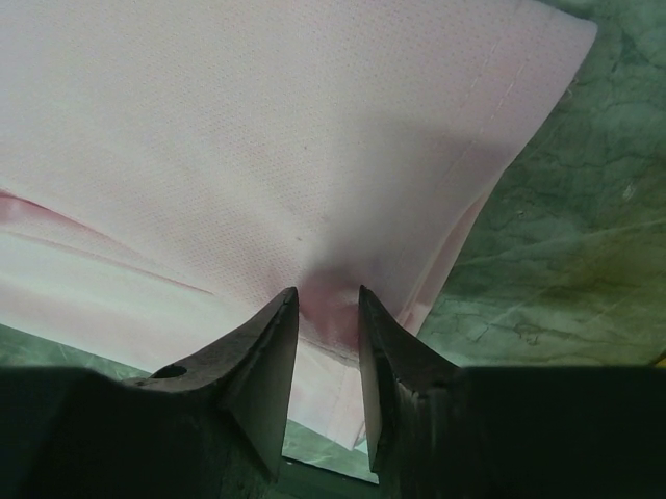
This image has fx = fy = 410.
If you measured from the camera, would pixel column 129, row 79 or pixel column 254, row 310 be closer?
1. pixel column 129, row 79 2. pixel column 254, row 310
1
Between pixel column 74, row 285 and pixel column 18, row 28, which is nearer the lens?
1. pixel column 74, row 285 2. pixel column 18, row 28
2
Of pixel column 127, row 180 and pixel column 647, row 48, which sits deeper in the scene?
1. pixel column 647, row 48 2. pixel column 127, row 180
2
Between pixel column 163, row 338 and pixel column 18, row 28, how far is it?
1. 14.0 cm 2. 28.7 cm 3. 6.8 cm
1
Guess how far pixel column 163, row 338 is from the lens.
1. 4.5 cm 2. 2.1 cm 3. 20.5 cm 4. 9.6 cm
3
Calculate the distance from pixel column 254, row 310 to pixel column 129, row 79.
1. 5.8 cm 2. 23.8 cm 3. 14.8 cm 4. 9.3 cm
4
How far is pixel column 127, row 180 from pixel column 74, row 285?
1. 9.0 cm 2. 13.3 cm
1
